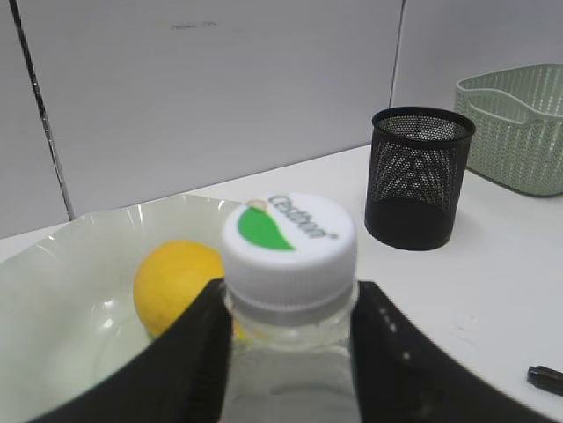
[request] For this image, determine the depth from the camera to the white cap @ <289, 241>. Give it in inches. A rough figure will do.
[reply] about 4 inches
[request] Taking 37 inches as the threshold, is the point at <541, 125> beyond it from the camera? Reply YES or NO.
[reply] NO
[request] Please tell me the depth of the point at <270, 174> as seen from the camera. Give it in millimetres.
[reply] about 480 millimetres
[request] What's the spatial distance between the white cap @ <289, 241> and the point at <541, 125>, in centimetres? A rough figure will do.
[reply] about 39 centimetres
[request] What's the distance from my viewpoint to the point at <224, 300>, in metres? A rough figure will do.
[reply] about 0.10 metres
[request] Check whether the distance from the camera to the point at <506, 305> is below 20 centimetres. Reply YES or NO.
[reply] NO
